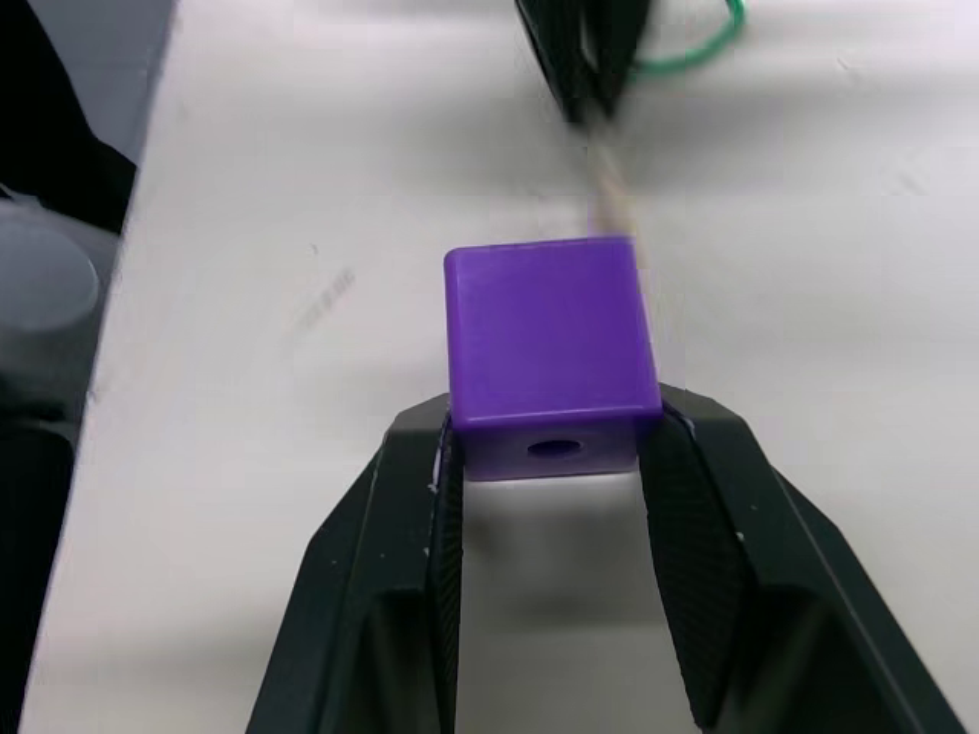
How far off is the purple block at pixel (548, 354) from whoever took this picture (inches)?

Around 3 inches

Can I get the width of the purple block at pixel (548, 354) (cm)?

Around 3 centimeters

